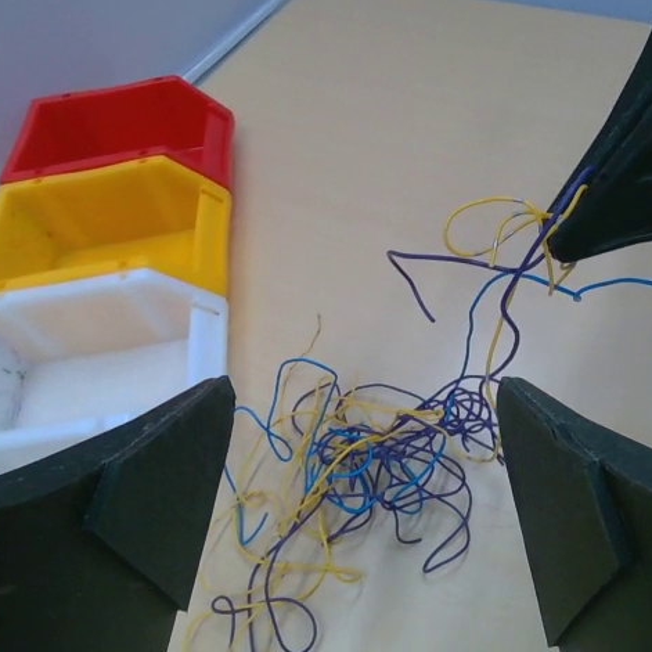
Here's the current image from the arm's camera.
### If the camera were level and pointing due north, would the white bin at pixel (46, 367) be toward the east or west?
west

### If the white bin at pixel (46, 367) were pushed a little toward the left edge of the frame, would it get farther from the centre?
yes

